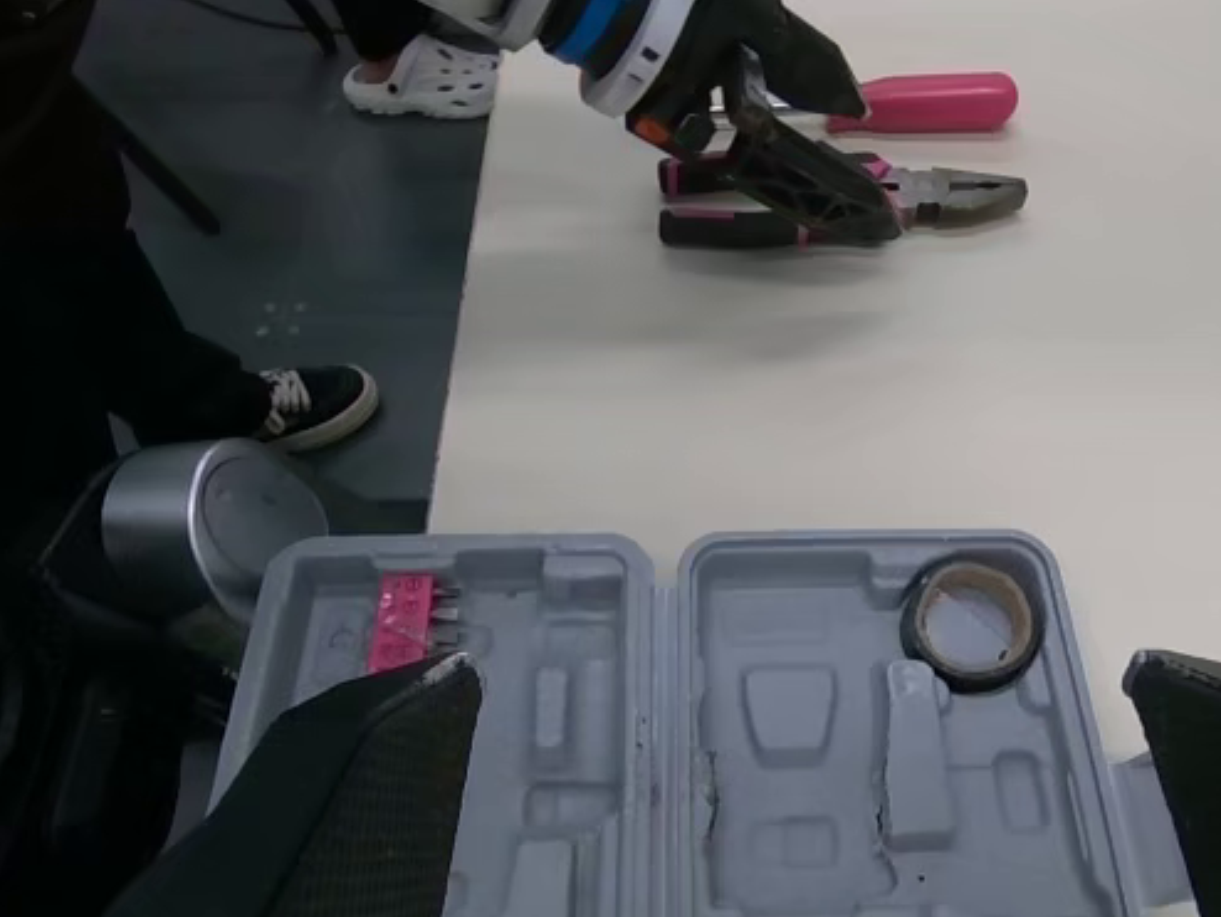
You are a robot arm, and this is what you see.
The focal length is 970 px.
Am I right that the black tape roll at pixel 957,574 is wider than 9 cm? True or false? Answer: False
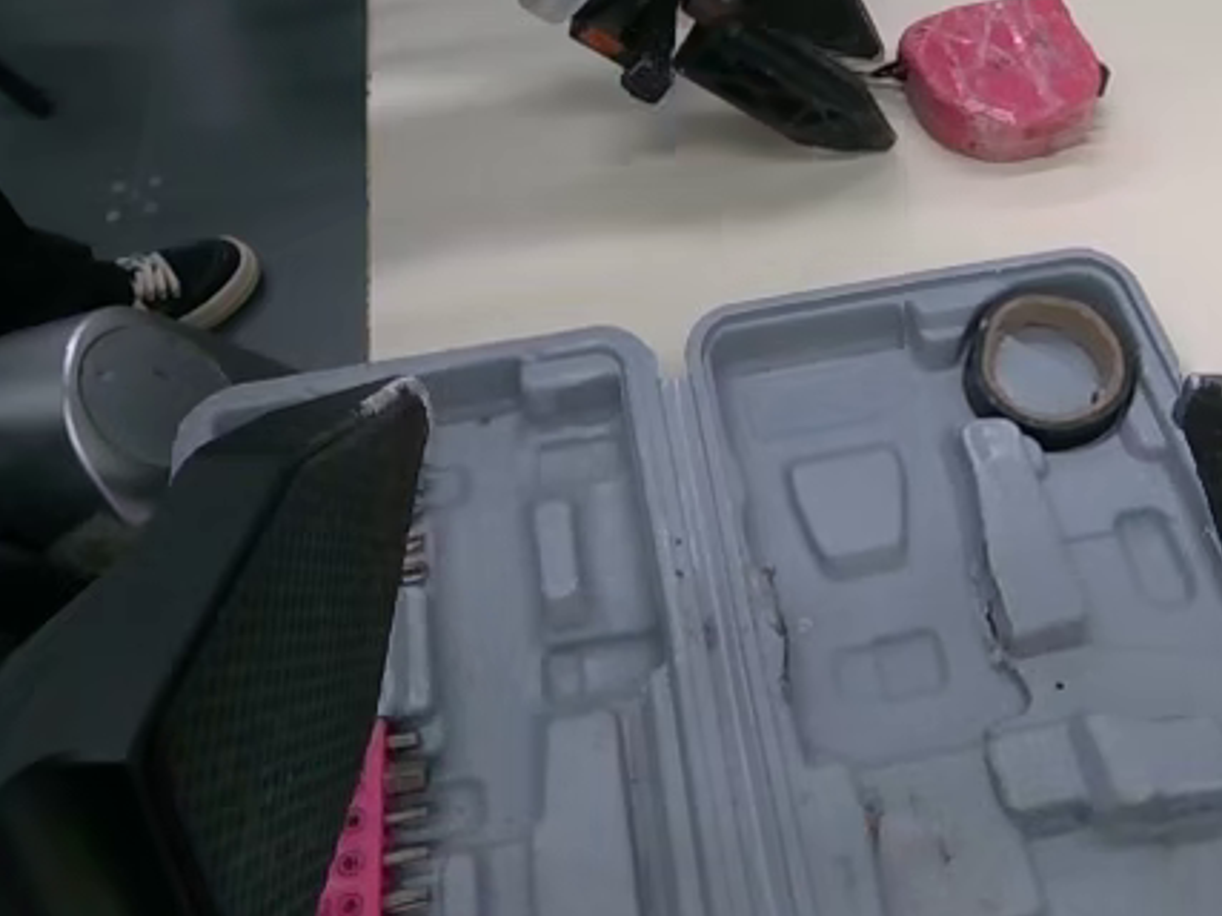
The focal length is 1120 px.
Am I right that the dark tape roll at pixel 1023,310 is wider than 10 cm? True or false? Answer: False
